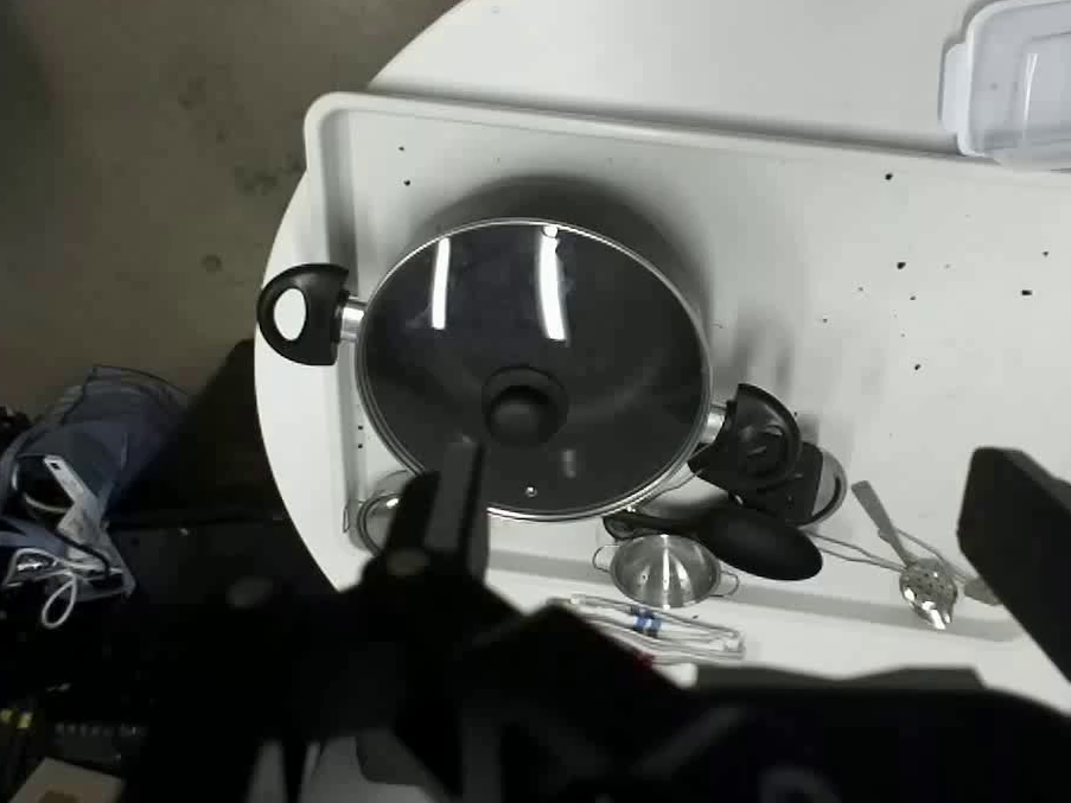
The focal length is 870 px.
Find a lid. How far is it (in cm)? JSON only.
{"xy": [528, 336], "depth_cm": 58.5}
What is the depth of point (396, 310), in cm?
59.3
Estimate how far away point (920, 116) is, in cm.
58.7
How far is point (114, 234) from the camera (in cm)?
151.4
